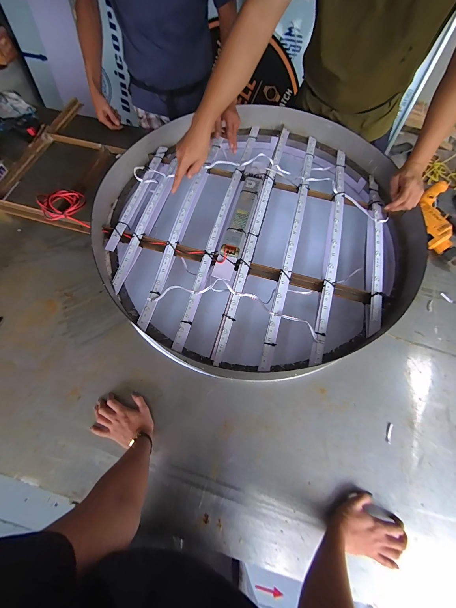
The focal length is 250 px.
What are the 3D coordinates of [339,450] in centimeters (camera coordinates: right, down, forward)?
(26.5, 34.8, 59.7)

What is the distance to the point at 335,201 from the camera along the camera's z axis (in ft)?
2.54

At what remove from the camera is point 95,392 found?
0.65m

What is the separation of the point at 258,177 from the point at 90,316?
0.66 metres

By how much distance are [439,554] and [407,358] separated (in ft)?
2.51

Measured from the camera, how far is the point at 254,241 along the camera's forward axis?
0.71 meters

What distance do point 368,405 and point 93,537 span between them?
628 millimetres

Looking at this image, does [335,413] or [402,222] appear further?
[402,222]

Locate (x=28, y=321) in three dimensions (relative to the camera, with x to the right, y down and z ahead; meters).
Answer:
(-0.583, 0.052, 0.734)

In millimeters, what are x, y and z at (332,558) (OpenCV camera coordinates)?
(177, 431, 427)

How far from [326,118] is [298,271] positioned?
0.57m

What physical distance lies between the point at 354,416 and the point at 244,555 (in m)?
0.39

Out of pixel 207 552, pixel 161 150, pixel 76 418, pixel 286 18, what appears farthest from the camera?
pixel 286 18

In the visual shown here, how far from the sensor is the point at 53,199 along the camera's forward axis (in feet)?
2.45

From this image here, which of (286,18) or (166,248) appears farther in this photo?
(286,18)

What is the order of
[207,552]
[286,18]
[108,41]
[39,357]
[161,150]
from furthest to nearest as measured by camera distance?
1. [108,41]
2. [286,18]
3. [161,150]
4. [39,357]
5. [207,552]

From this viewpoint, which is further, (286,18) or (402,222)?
(286,18)

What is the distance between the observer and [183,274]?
737 mm

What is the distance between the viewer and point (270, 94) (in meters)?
1.47

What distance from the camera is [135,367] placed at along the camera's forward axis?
0.67m

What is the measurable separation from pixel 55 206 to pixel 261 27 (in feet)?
2.34

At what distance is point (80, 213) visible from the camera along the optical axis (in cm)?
84.6

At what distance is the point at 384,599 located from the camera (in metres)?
1.03
